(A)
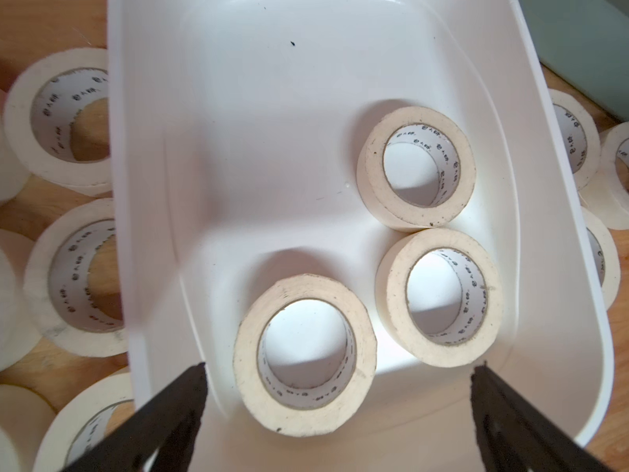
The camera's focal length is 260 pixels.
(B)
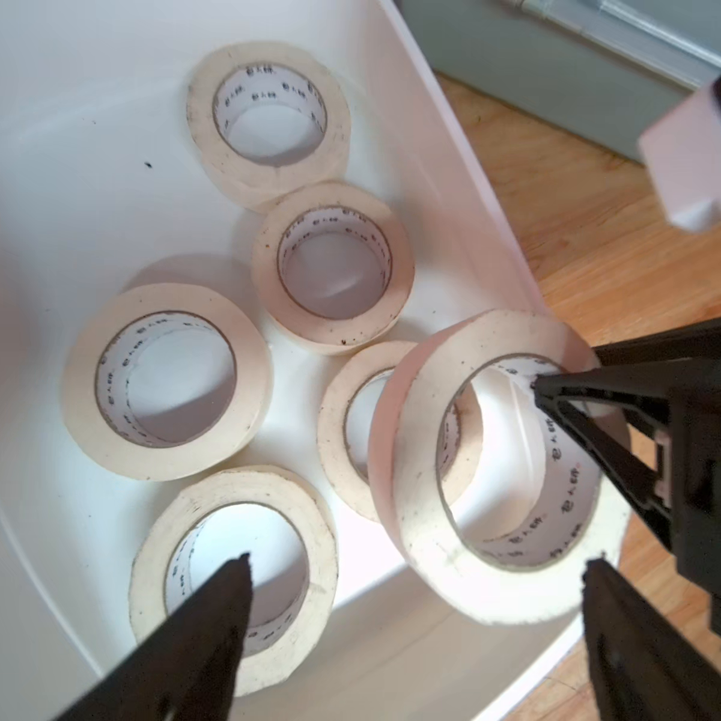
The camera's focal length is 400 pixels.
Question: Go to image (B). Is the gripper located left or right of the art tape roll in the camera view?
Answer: right

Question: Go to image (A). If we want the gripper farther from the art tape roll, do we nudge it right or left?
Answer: left

